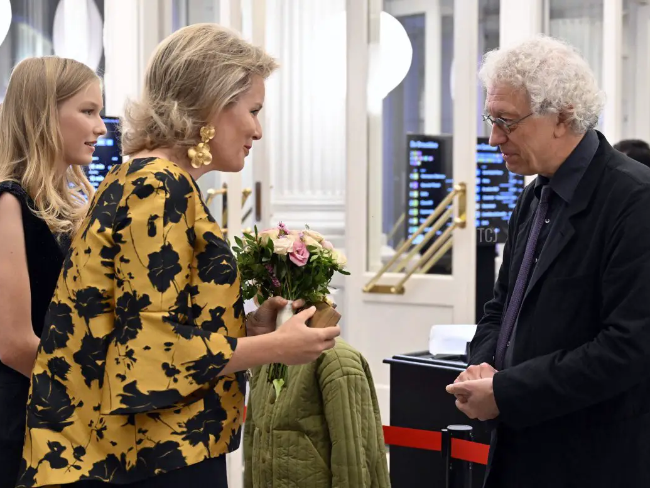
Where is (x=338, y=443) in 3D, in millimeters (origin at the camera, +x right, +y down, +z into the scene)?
(39, 594, 2721)

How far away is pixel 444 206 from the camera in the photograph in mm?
5848

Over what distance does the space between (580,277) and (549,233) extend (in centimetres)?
15

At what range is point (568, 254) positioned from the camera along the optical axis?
1912mm

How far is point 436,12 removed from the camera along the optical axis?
5.96m

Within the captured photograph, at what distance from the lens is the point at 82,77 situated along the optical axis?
89.4 inches

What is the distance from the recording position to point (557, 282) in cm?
190

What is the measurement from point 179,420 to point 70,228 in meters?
0.67

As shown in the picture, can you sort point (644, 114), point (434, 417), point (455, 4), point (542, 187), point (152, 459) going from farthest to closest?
point (644, 114) → point (455, 4) → point (434, 417) → point (542, 187) → point (152, 459)

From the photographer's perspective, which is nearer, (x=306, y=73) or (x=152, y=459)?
(x=152, y=459)

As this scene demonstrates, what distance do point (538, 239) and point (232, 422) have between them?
0.81 metres

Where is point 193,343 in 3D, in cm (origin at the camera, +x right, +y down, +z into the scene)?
(-24, 18, 164)

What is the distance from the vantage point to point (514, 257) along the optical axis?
214 cm

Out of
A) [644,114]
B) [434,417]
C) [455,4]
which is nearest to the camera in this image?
[434,417]

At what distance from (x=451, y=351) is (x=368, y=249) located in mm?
2707

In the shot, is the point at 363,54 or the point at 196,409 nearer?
the point at 196,409

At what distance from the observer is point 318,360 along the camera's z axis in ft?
8.98

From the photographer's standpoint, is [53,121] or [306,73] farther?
[306,73]

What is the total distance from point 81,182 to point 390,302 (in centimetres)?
385

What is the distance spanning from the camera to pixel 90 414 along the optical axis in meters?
1.69

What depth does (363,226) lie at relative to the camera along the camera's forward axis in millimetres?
6145

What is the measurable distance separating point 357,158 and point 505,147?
4079 mm

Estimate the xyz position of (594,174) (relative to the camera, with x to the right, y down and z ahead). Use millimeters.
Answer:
(571, -147, 1933)
